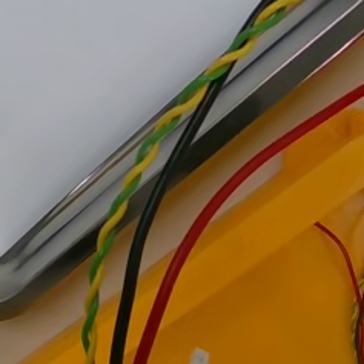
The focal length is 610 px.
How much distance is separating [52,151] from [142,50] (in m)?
0.061

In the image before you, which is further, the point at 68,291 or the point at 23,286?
the point at 68,291

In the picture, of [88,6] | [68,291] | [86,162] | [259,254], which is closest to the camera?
[259,254]

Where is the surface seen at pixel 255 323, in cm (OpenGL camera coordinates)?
(3.6, -7.0, -30.4)

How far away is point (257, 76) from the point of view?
0.805ft

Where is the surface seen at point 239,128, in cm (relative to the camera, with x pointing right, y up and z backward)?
(2.2, 2.1, -24.4)

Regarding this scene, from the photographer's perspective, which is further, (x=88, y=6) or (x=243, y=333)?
(x=243, y=333)

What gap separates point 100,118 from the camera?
269 mm

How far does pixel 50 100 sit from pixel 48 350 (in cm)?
11.3

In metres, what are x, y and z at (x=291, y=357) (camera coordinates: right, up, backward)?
(0.054, -0.088, -0.311)

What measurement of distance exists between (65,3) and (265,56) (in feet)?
0.282

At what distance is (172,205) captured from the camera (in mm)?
287

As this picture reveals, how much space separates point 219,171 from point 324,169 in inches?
3.01

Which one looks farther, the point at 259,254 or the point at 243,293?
the point at 243,293

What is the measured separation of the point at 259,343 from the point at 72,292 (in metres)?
0.096

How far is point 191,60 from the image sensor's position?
26.4cm

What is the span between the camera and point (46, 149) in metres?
0.272

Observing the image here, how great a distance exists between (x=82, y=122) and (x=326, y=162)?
4.35 inches

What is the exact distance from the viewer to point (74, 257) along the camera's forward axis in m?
0.259

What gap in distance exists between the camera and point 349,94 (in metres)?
0.274

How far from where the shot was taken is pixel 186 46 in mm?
262

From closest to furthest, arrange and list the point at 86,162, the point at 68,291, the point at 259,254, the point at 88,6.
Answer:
the point at 259,254 < the point at 88,6 < the point at 86,162 < the point at 68,291

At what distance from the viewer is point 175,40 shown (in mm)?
261
